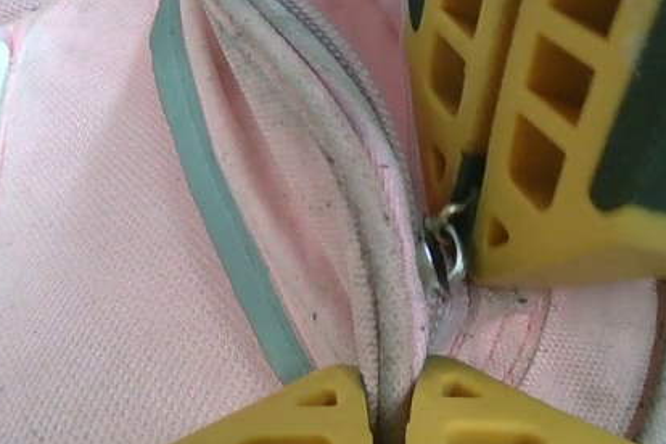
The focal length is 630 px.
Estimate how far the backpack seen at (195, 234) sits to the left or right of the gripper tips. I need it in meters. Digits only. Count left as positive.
+0.046
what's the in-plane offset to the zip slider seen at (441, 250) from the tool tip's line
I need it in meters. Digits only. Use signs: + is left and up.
-0.008, +0.014
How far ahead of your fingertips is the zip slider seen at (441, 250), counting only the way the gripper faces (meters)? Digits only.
0.018
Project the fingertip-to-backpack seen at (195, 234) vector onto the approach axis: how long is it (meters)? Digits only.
0.057
